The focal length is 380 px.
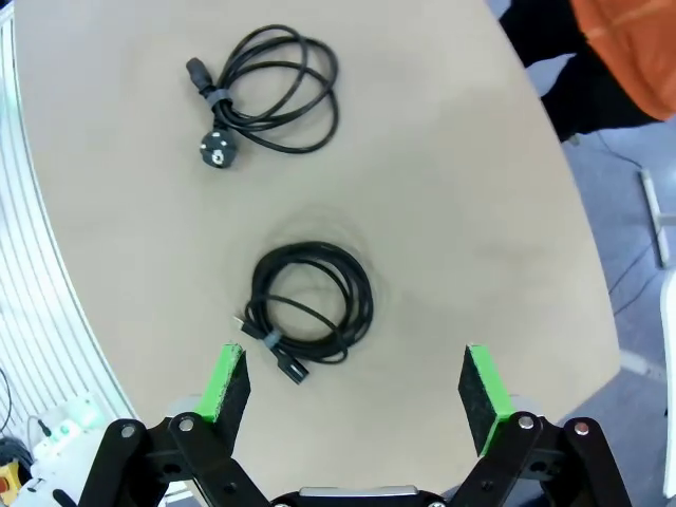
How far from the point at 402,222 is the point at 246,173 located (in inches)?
6.71

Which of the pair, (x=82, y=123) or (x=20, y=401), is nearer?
(x=82, y=123)

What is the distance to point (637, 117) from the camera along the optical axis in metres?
0.56

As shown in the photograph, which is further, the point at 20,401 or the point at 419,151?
the point at 20,401

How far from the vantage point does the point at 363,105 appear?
390mm

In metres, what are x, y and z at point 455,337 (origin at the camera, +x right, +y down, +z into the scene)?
(0.130, 0.085, 0.414)

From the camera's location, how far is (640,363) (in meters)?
0.69

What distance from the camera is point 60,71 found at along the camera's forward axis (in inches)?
13.89

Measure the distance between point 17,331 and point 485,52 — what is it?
2.752 ft

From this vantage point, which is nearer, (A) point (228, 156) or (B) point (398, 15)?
(A) point (228, 156)

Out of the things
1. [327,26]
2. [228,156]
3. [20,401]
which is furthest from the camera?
[20,401]

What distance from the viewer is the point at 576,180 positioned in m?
1.34

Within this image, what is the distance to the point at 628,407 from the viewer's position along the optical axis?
1429 millimetres

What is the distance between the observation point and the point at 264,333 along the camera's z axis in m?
0.38

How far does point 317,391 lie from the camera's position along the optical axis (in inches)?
15.86

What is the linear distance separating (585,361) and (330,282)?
1.189 ft

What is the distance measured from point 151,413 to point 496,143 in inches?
19.95

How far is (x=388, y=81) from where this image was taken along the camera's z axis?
1.281 ft

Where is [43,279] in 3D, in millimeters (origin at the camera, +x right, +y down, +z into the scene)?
(-485, 29, 502)

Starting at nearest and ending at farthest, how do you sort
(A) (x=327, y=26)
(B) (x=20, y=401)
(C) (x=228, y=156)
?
1. (C) (x=228, y=156)
2. (A) (x=327, y=26)
3. (B) (x=20, y=401)

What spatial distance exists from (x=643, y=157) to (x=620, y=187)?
25.3 cm

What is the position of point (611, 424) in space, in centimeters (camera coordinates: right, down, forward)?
(131.6, 78.8, 142.3)

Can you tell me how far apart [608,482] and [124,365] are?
1.469ft
